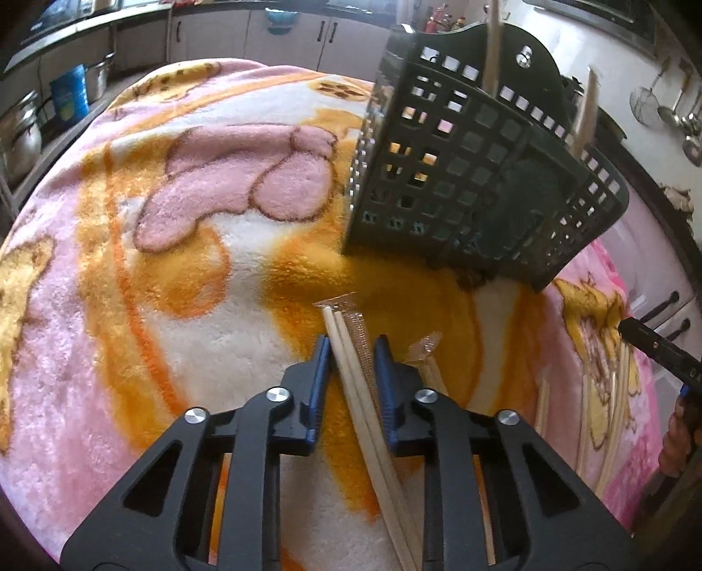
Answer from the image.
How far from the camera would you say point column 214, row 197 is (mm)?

Roughly 151 millimeters.

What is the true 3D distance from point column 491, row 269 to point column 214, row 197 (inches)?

Roughly 7.5 inches.

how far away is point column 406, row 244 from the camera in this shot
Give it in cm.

Roughly 15.3 centimeters.

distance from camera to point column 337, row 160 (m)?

Roughly 0.205 meters.

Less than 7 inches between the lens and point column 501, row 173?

Yes.

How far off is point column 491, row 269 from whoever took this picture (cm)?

Roughly 17.1 centimeters.

